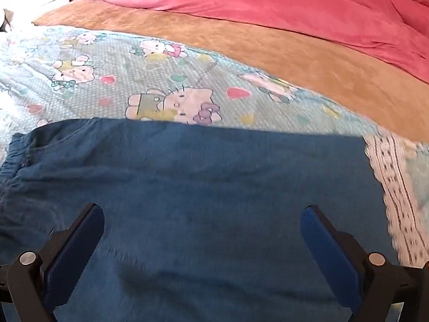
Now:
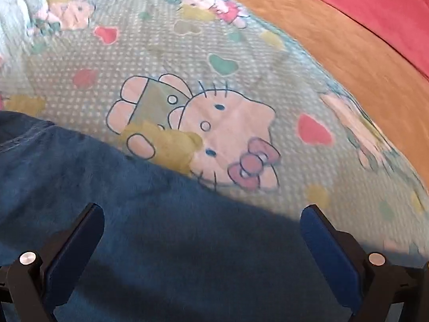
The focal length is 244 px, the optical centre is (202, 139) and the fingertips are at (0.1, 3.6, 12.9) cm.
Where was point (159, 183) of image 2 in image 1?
[160, 126]
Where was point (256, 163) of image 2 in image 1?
[207, 113]
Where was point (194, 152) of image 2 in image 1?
[173, 116]
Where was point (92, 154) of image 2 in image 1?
[125, 124]
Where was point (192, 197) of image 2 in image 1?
[177, 127]
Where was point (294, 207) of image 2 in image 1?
[234, 125]
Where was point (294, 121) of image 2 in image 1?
[224, 91]
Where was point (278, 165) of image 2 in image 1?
[219, 111]
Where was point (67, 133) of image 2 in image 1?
[108, 119]
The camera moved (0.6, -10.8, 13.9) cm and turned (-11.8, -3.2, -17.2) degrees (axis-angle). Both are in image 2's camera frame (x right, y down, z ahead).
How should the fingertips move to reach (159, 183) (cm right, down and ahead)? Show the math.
Same point in image 1: (160, 126)
Lens distortion: small
Corrected for the turn = (160, 126) rotated by (11.8, 3.2, 17.2) degrees = (186, 65)
Parallax in y = 65 - 183 = -118 px
Pixels from centre = 65 - 139 = -74 px
Depth = (focal length * move down - pixels from centre * move ahead) / parallax = (244 * (-10.8) - (-74) * 13.9) / (-118) = (-2635.2 - (-1028.6)) / (-118) = -1606.6 / (-118) = 13.6 cm
Right of the camera = (x - centre x) * depth / focal length = (159 - 202) * 13.6 / 244 = -2.4 cm
Down from the camera = (y - centre y) * depth / focal length = (183 - 139) * 13.6 / 244 = 2.5 cm
From the fingertips = (right, down, depth) - fingertips = (-2.4, 2.5, 13.6) - (0.1, 3.6, 12.9) = (-2.5, -1.1, 0.7) cm
Between the fingers? maybe
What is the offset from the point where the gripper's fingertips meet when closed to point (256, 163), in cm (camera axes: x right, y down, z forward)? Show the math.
Same point in image 1: (207, 113)
Lens distortion: small
Corrected for the turn = (207, 113) rotated by (11.8, 3.2, 17.2) degrees = (237, 66)
Parallax in y = 66 - 163 = -97 px
Pixels from centre = 66 - 139 = -73 px
Depth = (focal length * move down - pixels from centre * move ahead) / parallax = (244 * (-10.8) - (-73) * 13.9) / (-97) = (-2635.2 - (-1014.7)) / (-97) = -1620.5 / (-97) = 16.7 cm
Right of the camera = (x - centre x) * depth / focal length = (256 - 202) * 16.7 / 244 = 3.7 cm
Down from the camera = (y - centre y) * depth / focal length = (163 - 139) * 16.7 / 244 = 1.6 cm
From the fingertips = (right, down, depth) - fingertips = (3.7, 1.6, 16.7) - (0.1, 3.6, 12.9) = (3.6, -2.0, 3.8) cm
Between the fingers? no
